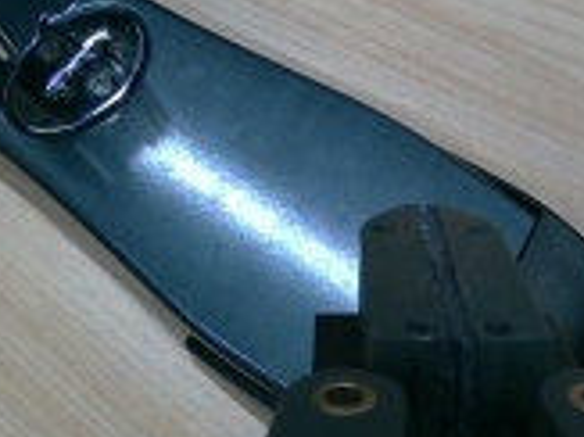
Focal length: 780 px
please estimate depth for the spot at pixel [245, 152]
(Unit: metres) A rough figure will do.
0.13 meters.
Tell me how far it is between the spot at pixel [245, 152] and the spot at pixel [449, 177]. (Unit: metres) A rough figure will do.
That's roughly 0.04 meters.
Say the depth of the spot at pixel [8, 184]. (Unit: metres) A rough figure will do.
0.16 meters or so.
